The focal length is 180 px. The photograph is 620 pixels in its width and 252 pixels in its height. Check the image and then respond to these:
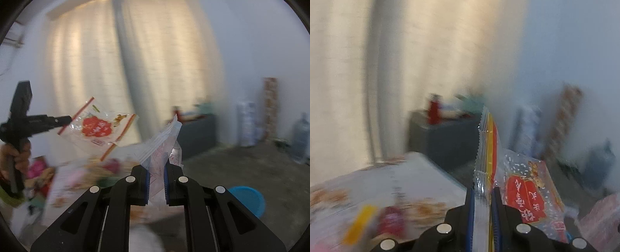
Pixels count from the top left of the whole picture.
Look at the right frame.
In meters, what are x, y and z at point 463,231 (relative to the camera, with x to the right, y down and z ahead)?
(-0.001, 0.048, 0.073)

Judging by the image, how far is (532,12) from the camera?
1158 mm

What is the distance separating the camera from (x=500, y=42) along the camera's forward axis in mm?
1335

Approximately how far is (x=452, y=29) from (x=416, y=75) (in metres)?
0.43

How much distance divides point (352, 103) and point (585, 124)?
1810 mm

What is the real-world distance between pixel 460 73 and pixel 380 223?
1.32 m

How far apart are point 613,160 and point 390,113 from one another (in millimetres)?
1705

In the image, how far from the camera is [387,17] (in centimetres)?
81.4

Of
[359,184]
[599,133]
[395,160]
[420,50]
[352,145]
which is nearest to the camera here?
[359,184]

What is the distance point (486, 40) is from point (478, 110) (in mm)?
608

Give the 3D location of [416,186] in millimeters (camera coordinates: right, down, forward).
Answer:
(-146, 175, 504)

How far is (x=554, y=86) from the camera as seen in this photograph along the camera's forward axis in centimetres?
155.2

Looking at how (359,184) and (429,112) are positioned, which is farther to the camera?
(429,112)

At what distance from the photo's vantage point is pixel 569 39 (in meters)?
1.34

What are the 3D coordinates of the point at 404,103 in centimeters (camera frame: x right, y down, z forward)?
(-40.5, -15.4, 116.9)

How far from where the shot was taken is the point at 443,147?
3.965ft

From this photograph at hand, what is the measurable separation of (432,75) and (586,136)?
1.42 metres

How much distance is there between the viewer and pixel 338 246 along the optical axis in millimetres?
267

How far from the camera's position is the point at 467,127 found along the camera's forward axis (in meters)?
1.29

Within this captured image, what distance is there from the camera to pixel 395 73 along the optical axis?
38.51 inches

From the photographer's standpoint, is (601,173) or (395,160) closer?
(395,160)

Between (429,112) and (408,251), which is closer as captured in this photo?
(408,251)

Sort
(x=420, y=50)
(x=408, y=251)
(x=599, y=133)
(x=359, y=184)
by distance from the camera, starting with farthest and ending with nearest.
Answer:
(x=599, y=133) → (x=420, y=50) → (x=359, y=184) → (x=408, y=251)
